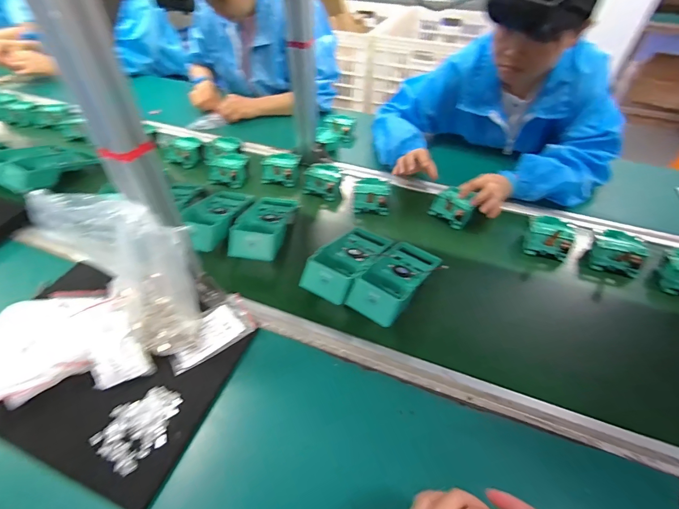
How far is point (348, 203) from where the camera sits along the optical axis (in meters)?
0.75

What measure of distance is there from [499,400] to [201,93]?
3.440 ft

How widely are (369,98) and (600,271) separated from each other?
4.190 ft

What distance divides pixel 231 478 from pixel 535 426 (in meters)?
0.37

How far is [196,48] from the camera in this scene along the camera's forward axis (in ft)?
3.59

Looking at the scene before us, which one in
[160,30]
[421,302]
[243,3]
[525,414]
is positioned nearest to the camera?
[525,414]

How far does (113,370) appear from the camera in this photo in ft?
1.45

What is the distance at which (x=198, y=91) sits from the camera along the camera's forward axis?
1.00 meters

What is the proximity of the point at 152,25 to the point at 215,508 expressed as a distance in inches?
59.67

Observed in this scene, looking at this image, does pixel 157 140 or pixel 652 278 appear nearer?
pixel 652 278

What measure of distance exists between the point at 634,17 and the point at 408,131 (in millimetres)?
962

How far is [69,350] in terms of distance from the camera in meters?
0.44

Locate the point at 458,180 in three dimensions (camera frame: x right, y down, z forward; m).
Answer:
(0.344, -0.216, 1.011)

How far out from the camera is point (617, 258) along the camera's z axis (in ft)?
1.94

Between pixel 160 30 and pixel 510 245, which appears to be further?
pixel 160 30

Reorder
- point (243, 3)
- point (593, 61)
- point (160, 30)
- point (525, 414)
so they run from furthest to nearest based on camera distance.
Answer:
point (160, 30)
point (243, 3)
point (593, 61)
point (525, 414)

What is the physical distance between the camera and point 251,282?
2.000 feet

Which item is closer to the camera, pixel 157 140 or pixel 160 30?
pixel 157 140

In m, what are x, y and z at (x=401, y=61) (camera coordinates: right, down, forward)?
(0.252, -0.788, 1.423)

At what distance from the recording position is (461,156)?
957 mm

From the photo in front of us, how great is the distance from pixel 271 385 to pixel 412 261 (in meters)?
0.31

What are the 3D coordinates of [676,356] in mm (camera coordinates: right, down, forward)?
(562, 171, 581)

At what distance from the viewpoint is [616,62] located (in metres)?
1.27
